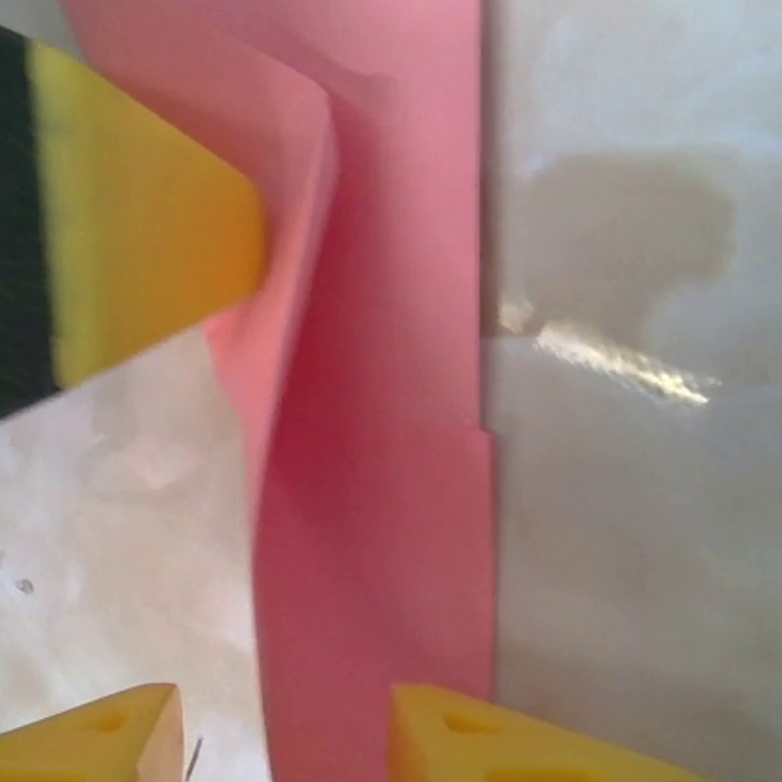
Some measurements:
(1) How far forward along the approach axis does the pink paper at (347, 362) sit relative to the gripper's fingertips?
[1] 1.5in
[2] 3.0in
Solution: 1
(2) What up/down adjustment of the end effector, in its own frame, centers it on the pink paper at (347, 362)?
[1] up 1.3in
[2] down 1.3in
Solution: 1
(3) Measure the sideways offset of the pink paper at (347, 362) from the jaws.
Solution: right 0.4in
